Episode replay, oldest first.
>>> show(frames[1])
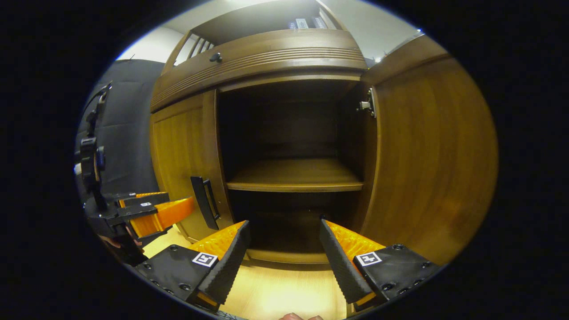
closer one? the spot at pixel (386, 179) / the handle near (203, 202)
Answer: spot at pixel (386, 179)
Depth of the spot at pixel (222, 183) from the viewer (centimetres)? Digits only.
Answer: 26.7
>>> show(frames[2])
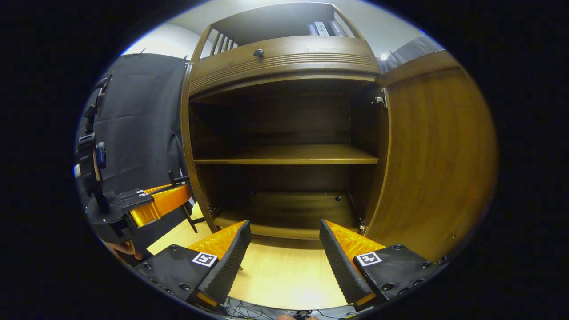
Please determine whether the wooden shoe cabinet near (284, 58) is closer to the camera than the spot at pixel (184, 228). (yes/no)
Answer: Yes.
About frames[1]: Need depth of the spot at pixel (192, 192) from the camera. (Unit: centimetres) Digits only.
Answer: 29.5
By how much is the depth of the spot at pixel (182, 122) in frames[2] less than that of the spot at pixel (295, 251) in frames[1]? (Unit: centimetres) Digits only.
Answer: 9.9
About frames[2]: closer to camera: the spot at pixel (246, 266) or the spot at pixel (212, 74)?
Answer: spot at pixel (212, 74)
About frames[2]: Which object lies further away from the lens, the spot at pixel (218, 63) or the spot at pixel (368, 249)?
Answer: spot at pixel (218, 63)
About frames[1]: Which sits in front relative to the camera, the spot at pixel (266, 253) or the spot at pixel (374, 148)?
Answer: spot at pixel (374, 148)
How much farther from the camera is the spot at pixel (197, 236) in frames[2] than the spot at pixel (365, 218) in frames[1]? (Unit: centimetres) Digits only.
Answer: 23.6
